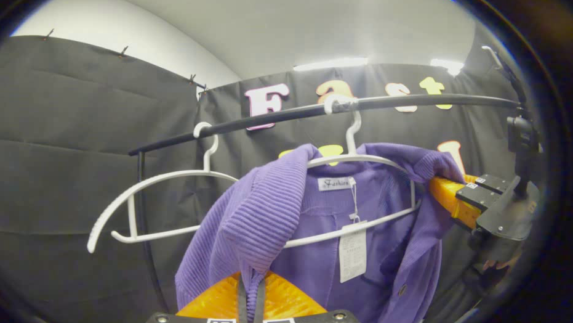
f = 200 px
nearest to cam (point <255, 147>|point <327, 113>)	point <327, 113>
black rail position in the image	<282, 117>
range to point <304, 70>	115.6 centimeters
